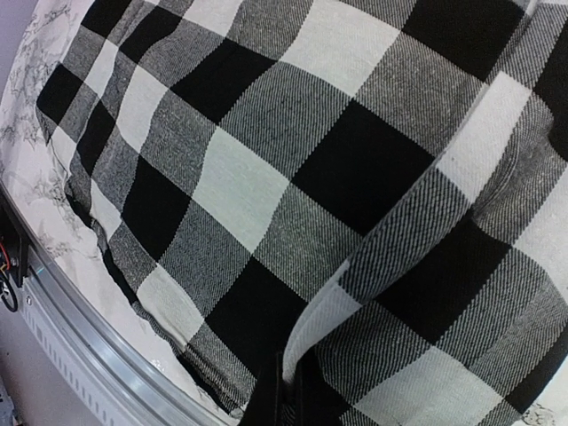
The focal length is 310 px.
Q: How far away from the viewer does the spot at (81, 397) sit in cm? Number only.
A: 21.8
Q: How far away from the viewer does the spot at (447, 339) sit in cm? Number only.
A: 9.6
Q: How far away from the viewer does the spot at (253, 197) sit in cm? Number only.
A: 12.9
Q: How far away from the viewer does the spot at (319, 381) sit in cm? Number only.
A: 7.0
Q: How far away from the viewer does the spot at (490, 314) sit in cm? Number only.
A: 9.0
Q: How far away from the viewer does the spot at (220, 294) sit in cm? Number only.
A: 13.7
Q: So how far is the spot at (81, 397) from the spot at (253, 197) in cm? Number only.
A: 27.6
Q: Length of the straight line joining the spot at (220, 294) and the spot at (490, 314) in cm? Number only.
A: 11.5
